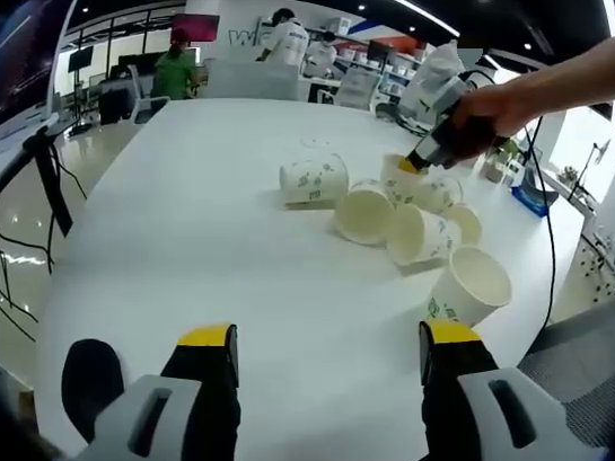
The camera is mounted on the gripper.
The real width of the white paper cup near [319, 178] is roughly 59 mm.
